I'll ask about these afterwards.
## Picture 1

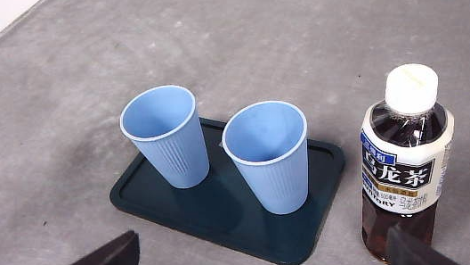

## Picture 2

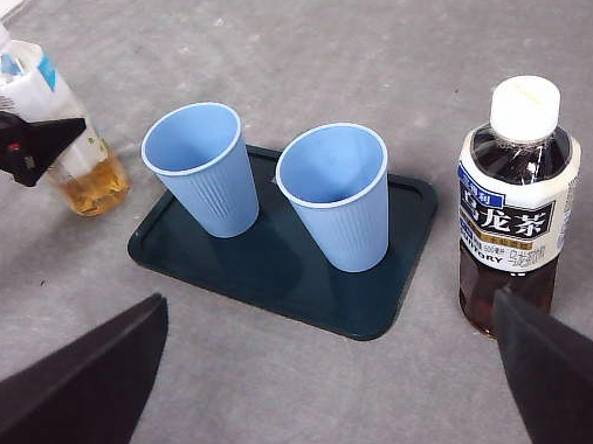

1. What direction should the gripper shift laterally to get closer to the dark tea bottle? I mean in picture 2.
right
